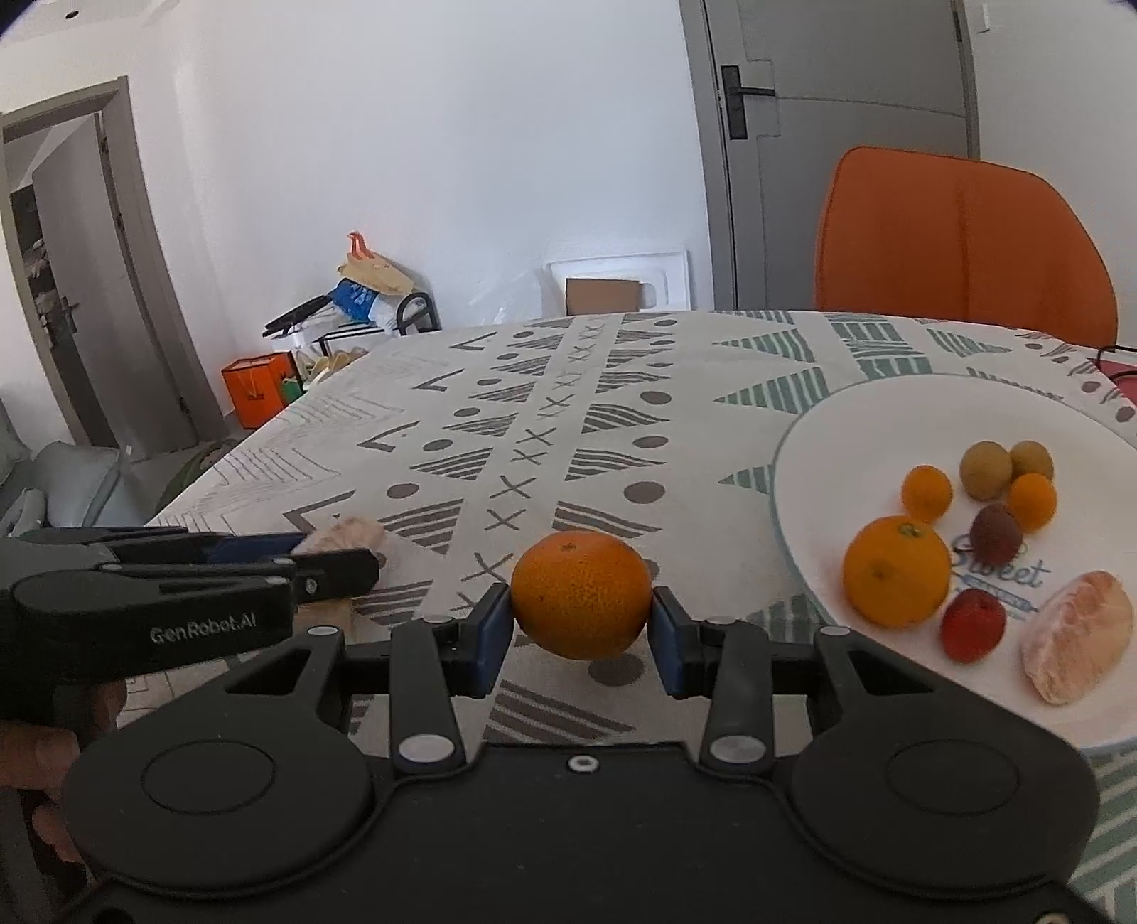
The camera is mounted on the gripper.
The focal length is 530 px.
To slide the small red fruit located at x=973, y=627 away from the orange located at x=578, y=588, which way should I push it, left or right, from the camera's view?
right
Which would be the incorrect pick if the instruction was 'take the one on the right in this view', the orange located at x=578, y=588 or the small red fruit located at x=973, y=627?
the orange
